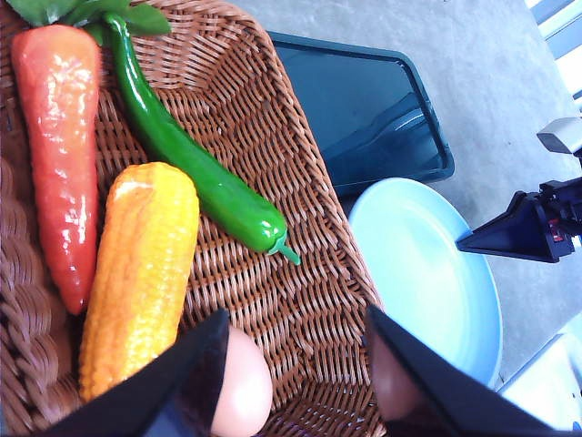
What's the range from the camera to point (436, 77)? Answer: Around 55.5 centimetres
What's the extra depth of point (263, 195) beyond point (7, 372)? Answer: Around 14.4 centimetres
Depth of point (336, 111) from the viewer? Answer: Around 40.7 centimetres
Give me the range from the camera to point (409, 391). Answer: Around 8.7 centimetres
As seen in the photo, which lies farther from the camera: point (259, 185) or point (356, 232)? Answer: Point (356, 232)
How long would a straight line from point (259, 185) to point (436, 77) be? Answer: Around 37.2 centimetres
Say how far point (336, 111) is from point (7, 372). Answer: Around 33.4 centimetres
